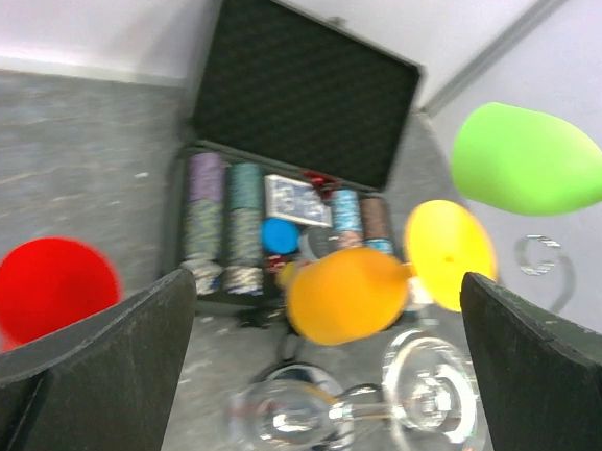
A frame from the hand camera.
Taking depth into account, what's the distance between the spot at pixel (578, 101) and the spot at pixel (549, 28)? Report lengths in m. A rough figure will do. Approximately 0.15 m.
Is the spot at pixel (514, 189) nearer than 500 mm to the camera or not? Yep.
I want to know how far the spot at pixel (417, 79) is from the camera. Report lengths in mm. Approximately 694 mm.
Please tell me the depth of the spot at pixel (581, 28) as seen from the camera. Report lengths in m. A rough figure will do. Approximately 0.75 m.
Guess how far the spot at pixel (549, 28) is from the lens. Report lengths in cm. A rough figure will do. Approximately 79 cm.
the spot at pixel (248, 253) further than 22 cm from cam Yep.
